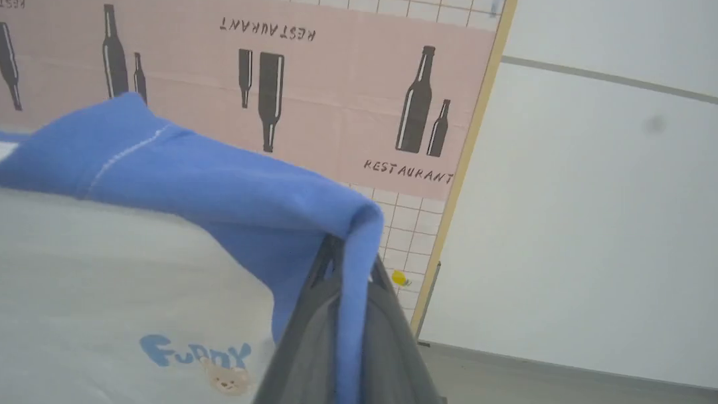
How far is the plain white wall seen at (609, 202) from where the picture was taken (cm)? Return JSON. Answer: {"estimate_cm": 83.4}
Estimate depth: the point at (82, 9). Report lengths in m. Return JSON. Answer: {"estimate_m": 0.574}
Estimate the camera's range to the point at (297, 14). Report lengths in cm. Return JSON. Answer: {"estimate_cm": 56.6}
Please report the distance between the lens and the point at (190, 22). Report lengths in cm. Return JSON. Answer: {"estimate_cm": 57.7}
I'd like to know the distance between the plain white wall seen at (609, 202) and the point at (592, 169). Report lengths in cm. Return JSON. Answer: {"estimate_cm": 10.6}
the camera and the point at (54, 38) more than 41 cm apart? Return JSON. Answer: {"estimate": true}
